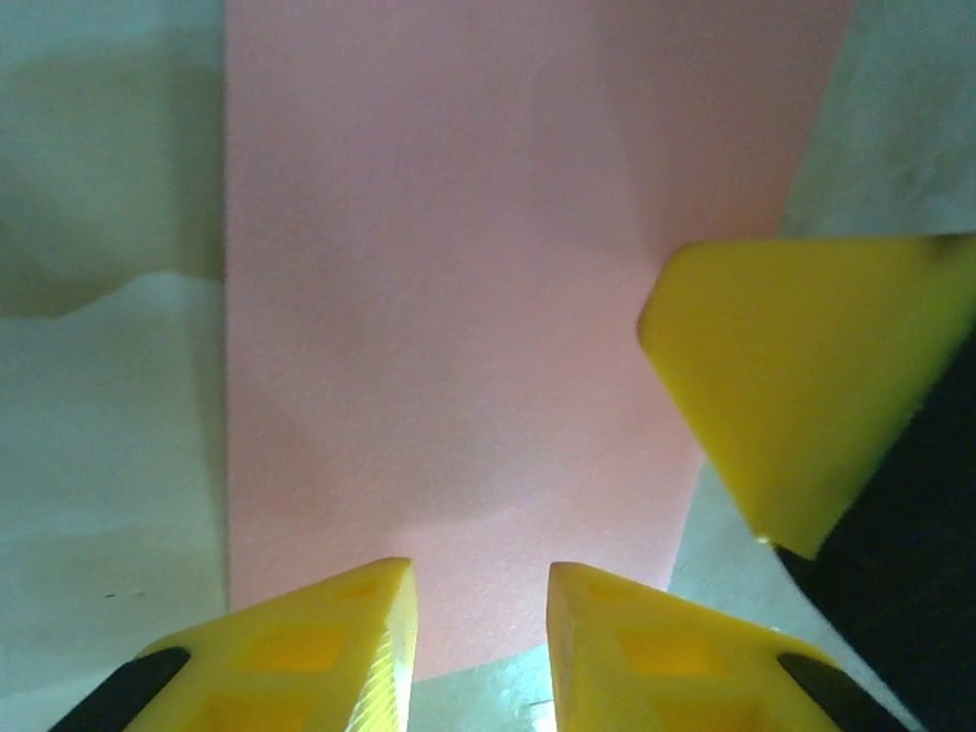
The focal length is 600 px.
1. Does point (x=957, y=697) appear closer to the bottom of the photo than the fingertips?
Yes.
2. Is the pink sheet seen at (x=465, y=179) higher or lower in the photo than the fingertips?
In the photo, the pink sheet seen at (x=465, y=179) appears higher than the fingertips.
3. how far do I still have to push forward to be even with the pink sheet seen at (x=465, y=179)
The pink sheet seen at (x=465, y=179): 16 mm.
